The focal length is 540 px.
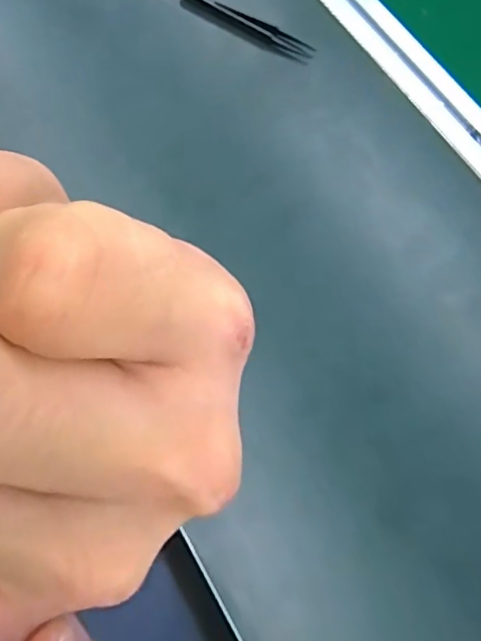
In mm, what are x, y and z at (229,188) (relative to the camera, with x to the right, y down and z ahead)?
(-7, -97, 379)

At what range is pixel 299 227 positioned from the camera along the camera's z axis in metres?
0.384

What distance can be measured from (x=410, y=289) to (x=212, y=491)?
12.60 inches

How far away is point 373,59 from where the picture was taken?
40.7 centimetres

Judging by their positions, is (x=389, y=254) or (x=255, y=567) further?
(x=389, y=254)

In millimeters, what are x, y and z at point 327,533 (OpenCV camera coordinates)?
(43, 106, 363)

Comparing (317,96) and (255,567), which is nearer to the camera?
(255,567)

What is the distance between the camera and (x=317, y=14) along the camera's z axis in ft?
1.308

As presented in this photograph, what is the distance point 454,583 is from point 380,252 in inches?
7.14

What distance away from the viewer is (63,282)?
0.066 metres

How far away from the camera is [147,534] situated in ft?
0.322

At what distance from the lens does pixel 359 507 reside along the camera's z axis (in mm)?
366

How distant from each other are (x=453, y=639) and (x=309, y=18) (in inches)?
15.54

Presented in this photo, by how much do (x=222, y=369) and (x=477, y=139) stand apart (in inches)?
15.56

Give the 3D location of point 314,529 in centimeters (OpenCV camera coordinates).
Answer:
(3.5, 10.5, 36.2)

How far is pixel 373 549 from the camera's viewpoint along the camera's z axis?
0.366 metres

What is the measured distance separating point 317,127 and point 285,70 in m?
0.051

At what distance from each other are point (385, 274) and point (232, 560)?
0.193 metres

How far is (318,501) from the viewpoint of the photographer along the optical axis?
36.4 cm

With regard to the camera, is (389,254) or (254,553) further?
(389,254)

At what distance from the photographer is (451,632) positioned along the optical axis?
370mm
